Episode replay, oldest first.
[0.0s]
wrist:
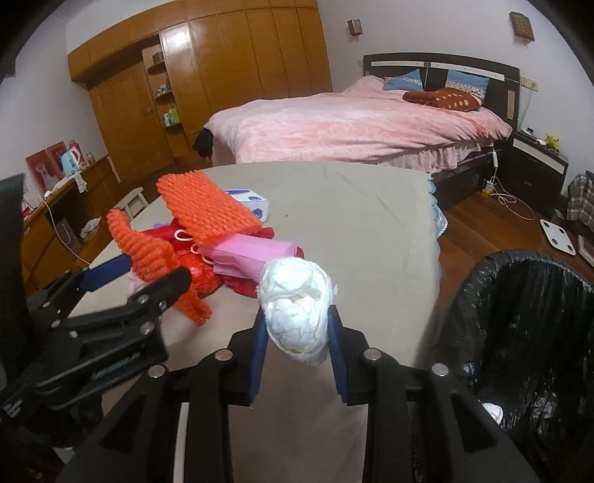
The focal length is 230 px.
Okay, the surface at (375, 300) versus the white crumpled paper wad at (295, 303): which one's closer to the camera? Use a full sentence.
Comparing the surface at (375, 300) with the white crumpled paper wad at (295, 303), the nearer to the camera is the white crumpled paper wad at (295, 303).
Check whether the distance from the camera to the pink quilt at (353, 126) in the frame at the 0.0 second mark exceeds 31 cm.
Yep
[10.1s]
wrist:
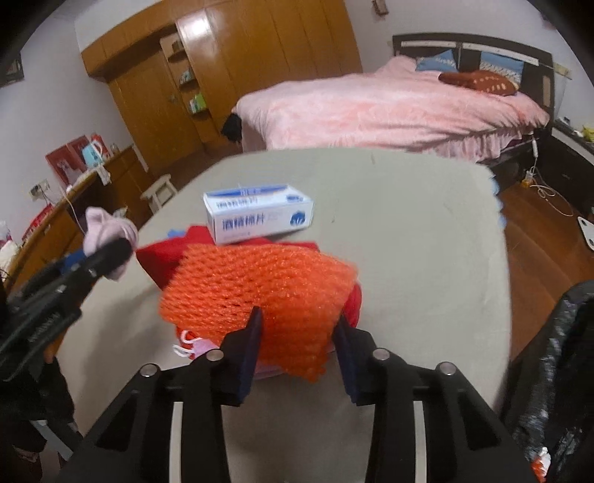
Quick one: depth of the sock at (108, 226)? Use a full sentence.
From the look of it, the sock at (108, 226) is 12.4 cm from the camera.
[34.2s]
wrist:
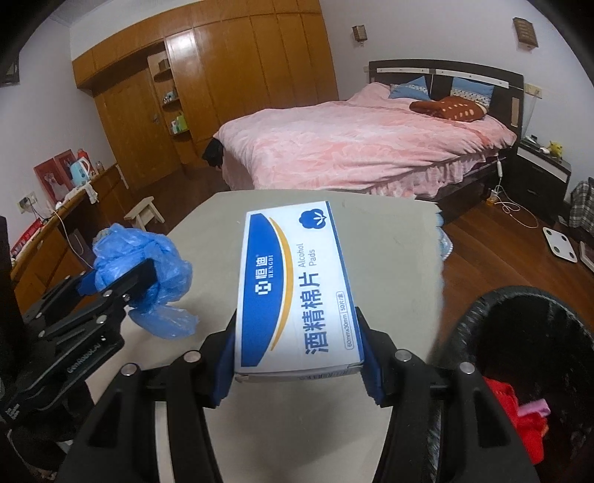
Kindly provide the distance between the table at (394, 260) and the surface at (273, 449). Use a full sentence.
The table at (394, 260) and the surface at (273, 449) sit about 28.4 cm from each other.
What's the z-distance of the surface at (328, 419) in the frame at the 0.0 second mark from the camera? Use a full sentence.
The surface at (328, 419) in the frame at the 0.0 second mark is at a depth of 12.0 cm.
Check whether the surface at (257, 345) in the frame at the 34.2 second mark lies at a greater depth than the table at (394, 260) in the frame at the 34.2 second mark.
Nope
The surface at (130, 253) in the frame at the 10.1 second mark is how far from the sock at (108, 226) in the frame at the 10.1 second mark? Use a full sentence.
The distance of the sock at (108, 226) in the frame at the 10.1 second mark from the surface at (130, 253) in the frame at the 10.1 second mark is about 2.8 cm.
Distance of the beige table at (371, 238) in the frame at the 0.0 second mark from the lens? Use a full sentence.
The camera is separated from the beige table at (371, 238) in the frame at the 0.0 second mark by 24.5 cm.
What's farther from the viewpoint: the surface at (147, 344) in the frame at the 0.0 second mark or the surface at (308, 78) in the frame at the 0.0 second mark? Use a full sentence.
Between the surface at (147, 344) in the frame at the 0.0 second mark and the surface at (308, 78) in the frame at the 0.0 second mark, the greater distance from the camera belongs to the surface at (308, 78) in the frame at the 0.0 second mark.
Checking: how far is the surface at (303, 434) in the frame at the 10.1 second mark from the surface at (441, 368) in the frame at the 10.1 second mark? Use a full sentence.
The 3D distance between the surface at (303, 434) in the frame at the 10.1 second mark and the surface at (441, 368) in the frame at the 10.1 second mark comes to 9.7 cm.
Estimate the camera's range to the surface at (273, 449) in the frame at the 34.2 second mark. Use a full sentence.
Seen from the camera, the surface at (273, 449) in the frame at the 34.2 second mark lies at a depth of 15.6 cm.
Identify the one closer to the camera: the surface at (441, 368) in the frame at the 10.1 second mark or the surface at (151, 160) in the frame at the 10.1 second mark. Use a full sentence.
Looking at the surface at (441, 368) in the frame at the 10.1 second mark and the surface at (151, 160) in the frame at the 10.1 second mark, what sits nearer the lens is the surface at (441, 368) in the frame at the 10.1 second mark.
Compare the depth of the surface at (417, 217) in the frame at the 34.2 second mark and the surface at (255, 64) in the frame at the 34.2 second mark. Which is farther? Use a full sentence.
Of the surface at (417, 217) in the frame at the 34.2 second mark and the surface at (255, 64) in the frame at the 34.2 second mark, the one sitting further away is the surface at (255, 64) in the frame at the 34.2 second mark.
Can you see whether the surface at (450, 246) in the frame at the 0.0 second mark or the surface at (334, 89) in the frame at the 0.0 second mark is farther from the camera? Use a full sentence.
Of the surface at (450, 246) in the frame at the 0.0 second mark and the surface at (334, 89) in the frame at the 0.0 second mark, the one with the larger depth is the surface at (334, 89) in the frame at the 0.0 second mark.
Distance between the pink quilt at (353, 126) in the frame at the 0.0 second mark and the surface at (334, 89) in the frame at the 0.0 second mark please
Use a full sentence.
The direct distance between the pink quilt at (353, 126) in the frame at the 0.0 second mark and the surface at (334, 89) in the frame at the 0.0 second mark works out to 314.6 cm.
